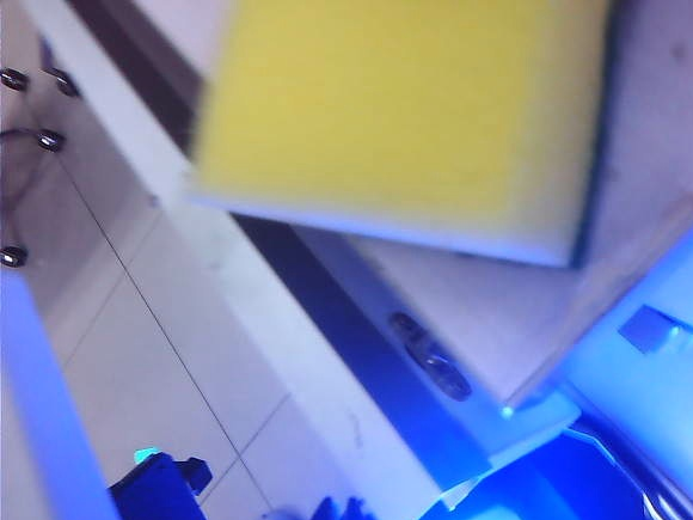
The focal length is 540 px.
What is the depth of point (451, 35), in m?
0.07
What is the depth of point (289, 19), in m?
0.09
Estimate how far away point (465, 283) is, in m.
0.10
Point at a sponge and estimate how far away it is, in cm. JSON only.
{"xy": [428, 122], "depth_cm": 7.6}
